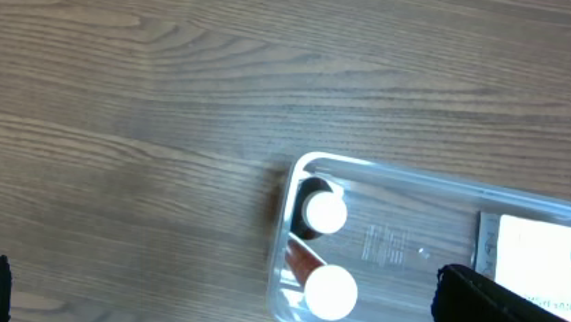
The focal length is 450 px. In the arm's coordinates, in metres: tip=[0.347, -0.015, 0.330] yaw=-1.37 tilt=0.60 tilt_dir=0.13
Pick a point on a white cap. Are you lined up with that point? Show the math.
White cap: pixel (330, 287)
Spot straight below the gripper: (201, 206)
Offset right in the picture ≈ 0.083 m
Offset up in the picture ≈ -0.043 m
Picture right, in the arm's axes = (cos(yaw), sin(yaw)) = (cos(-1.37), sin(-1.37)) = (0.199, -0.980)
Picture up, in the arm's axes = (-sin(yaw), cos(yaw)) = (0.980, 0.199)
Move = offset right × picture right + offset up × picture up = 0.083 × (0.199, -0.980) + (-0.043) × (0.980, 0.199) = (-0.026, -0.090) m
Target = tip + move = (0.347, -0.015) + (-0.026, -0.090) = (0.321, -0.105) m
Length of the move = √((-0.026)² + (-0.090)²) = 0.094 m
Lined up (within 0.02 m)? 0.094 ≥ 0.02, so no
